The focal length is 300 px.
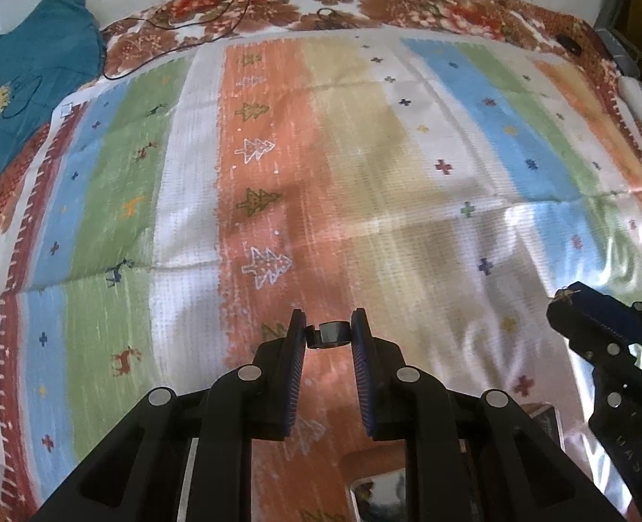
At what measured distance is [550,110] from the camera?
0.342m

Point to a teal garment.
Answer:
(40, 75)

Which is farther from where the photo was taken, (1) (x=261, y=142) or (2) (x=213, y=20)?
(2) (x=213, y=20)

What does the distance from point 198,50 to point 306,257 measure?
44.2cm

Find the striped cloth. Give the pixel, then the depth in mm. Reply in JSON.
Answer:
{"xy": [274, 146], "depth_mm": 287}

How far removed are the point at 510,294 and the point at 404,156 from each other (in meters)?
0.169

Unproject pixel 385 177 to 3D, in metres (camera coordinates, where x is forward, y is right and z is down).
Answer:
(0.266, 0.061, -0.079)

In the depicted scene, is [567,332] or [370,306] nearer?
[567,332]

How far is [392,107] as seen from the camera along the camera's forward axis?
312 mm

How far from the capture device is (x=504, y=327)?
0.207m

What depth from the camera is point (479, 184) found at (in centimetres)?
26.2

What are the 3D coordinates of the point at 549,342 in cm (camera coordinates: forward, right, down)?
(19.3, 20.0, 7.5)

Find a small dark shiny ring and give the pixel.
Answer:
[330,335]

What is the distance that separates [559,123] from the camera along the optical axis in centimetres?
32.9

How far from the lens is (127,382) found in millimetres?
190

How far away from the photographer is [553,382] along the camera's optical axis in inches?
7.05

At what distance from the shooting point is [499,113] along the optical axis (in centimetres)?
32.0

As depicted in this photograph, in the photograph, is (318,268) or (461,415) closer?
(461,415)

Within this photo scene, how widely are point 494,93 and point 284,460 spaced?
523mm

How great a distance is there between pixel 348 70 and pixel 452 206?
0.823ft
